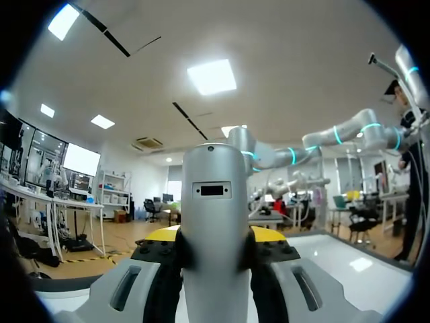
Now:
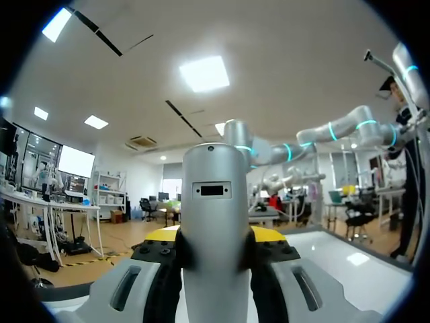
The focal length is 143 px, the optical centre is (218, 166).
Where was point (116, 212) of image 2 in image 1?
[120, 212]
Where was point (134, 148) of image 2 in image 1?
[139, 149]
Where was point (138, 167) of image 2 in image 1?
[144, 168]
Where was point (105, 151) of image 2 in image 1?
[111, 150]
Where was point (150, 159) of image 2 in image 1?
[156, 160]
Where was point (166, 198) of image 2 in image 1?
[171, 199]
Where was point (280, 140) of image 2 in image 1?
[285, 145]
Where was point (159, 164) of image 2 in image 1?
[164, 166]
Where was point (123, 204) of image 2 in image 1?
[127, 204]
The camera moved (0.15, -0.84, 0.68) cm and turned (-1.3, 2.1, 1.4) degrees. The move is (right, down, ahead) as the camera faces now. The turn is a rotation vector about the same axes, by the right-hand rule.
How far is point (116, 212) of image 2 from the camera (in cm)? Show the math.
In image 1: (120, 212)
Lens distortion: too large to triangulate
Depth ≈ 331.0 cm
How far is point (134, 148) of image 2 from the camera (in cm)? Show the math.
In image 1: (139, 149)
Lens distortion: too large to triangulate
Depth ≈ 442.0 cm
